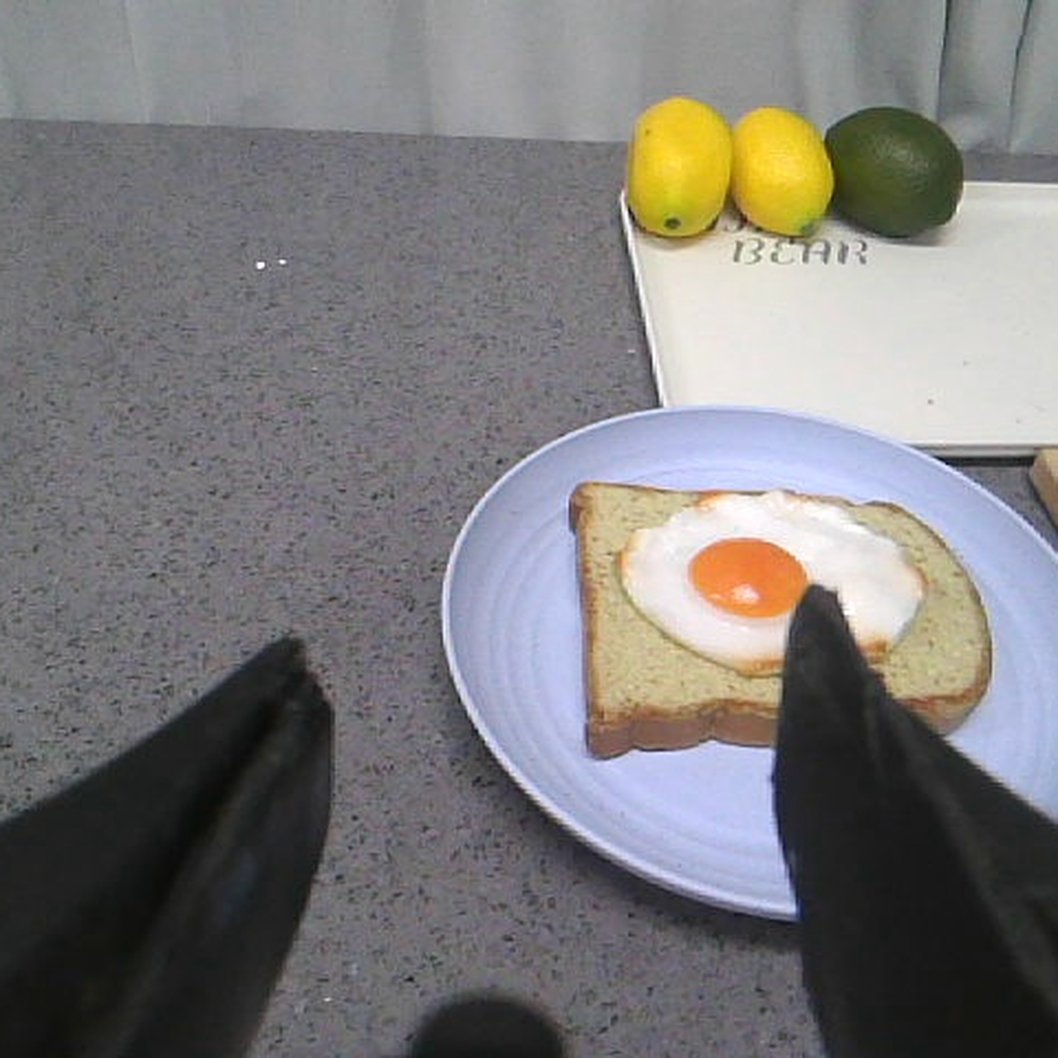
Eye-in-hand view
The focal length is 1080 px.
Hey, how wide's the lime (centimeters)? Roughly is fine. Answer in JSON.

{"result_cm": 7}

What depth would a depth sensor at the camera report for the lime (centimeters)? Roughly is fine. Answer in JSON.

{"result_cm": 61}

Okay, the round pale blue plate versus the white tray: which one's closer to the camera? Answer in JSON.

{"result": "round pale blue plate"}

